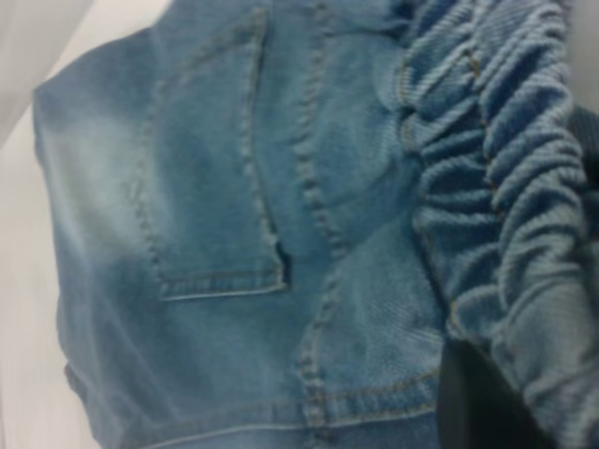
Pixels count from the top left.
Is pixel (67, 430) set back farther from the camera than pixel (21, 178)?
no
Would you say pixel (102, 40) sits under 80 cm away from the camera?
yes
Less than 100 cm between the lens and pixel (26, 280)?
yes
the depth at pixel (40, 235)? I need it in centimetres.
Around 61.7 cm.
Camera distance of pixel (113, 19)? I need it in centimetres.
I'd estimate 44.0 cm.
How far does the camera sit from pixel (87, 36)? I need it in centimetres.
The depth is 49.5 cm.
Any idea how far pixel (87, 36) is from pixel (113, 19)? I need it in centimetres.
Best guess: 6.8 cm.
